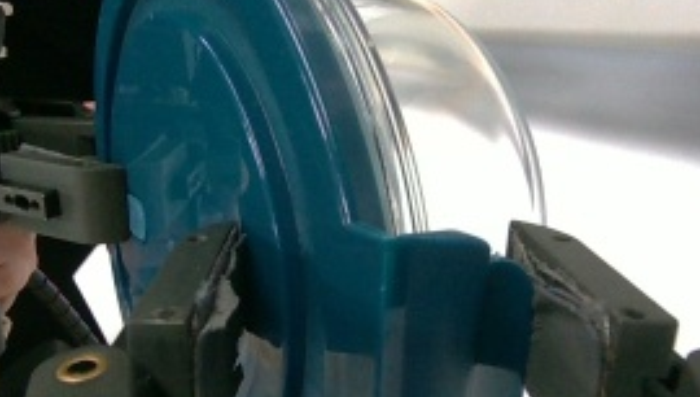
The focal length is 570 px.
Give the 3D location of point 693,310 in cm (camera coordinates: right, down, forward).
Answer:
(11.6, 3.8, 19.2)

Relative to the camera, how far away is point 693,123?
22.8cm

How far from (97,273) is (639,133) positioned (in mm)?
431

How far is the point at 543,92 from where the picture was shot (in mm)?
286

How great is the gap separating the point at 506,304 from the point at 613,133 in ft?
0.63

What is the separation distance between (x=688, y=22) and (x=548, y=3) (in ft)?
0.24

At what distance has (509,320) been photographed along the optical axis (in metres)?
0.09

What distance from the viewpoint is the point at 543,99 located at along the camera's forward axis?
0.28 m

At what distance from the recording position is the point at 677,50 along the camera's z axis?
0.804 feet

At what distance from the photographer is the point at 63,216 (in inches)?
6.33

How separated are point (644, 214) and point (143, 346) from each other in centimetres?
21.0

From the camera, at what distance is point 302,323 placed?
87 millimetres

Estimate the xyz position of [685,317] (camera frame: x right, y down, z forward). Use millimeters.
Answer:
(113, 41, 193)

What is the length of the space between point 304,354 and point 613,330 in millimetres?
45

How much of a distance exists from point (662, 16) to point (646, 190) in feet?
0.26

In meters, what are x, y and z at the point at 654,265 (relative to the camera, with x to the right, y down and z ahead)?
(0.111, 0.025, 0.208)

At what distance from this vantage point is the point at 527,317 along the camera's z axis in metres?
0.08

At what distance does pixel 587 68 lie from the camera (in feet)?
0.91
